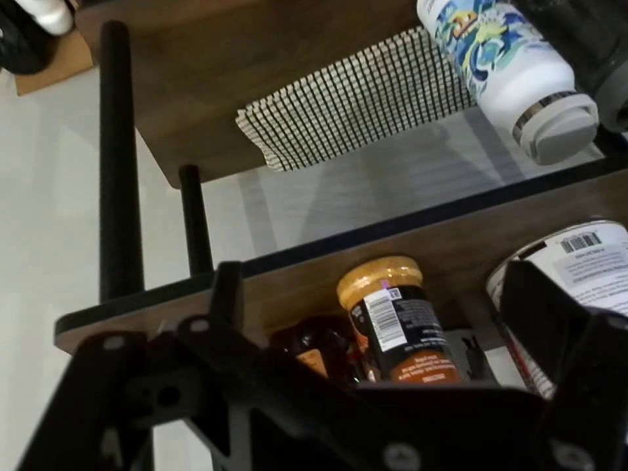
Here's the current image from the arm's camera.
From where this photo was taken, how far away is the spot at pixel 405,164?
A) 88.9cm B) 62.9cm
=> A
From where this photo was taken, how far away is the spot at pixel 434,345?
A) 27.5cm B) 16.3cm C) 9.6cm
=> A
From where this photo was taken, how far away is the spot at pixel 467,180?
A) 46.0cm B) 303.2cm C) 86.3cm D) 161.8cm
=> C
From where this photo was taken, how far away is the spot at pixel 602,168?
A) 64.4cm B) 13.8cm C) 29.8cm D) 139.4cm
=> C
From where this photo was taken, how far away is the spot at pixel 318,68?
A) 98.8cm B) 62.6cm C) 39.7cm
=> B
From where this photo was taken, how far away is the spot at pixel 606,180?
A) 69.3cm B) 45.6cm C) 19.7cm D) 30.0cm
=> D
